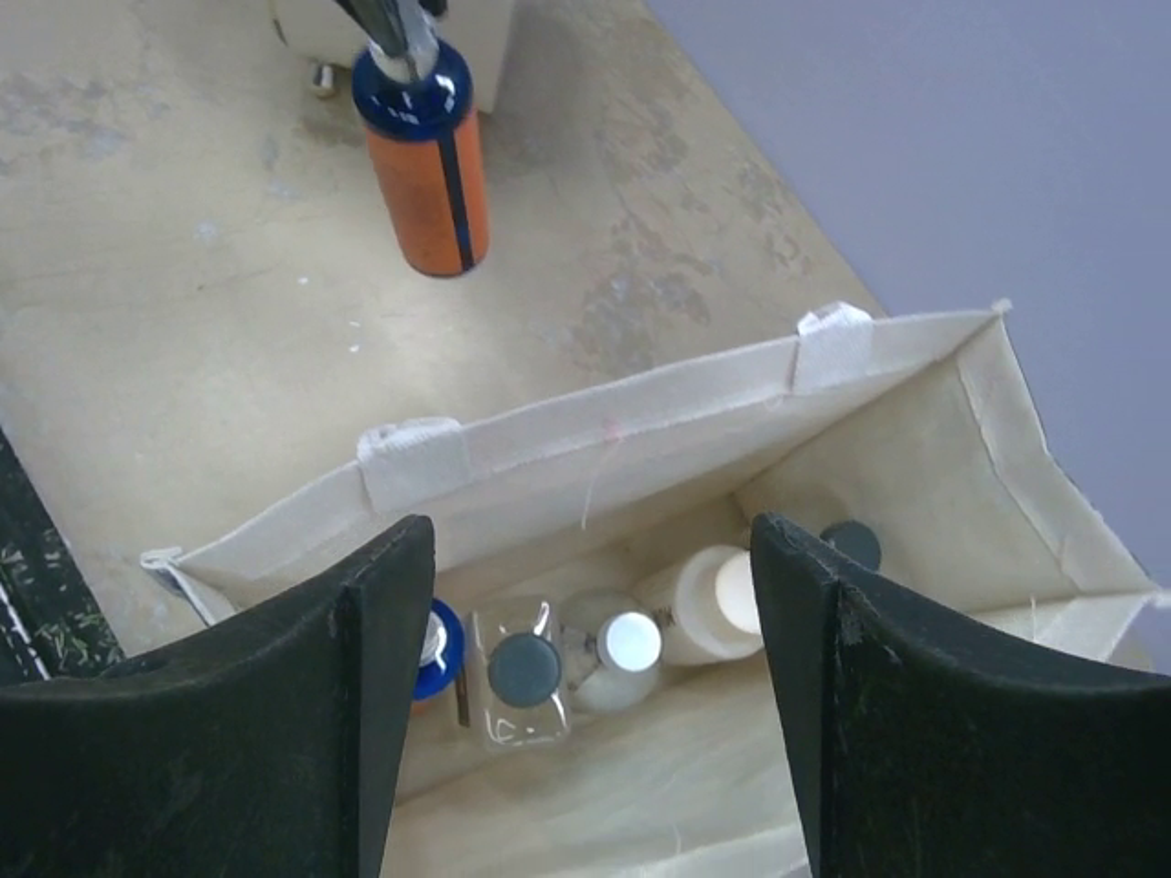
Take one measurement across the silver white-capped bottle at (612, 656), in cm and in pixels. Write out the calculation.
Actual size ≈ 7.1 cm
Opposite edges: (608, 591), (616, 711)
Size in pixels = √((616 - 608)² + (711 - 591)²) = 120 px
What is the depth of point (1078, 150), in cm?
52.7
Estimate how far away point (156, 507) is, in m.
0.491
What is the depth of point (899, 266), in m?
0.689
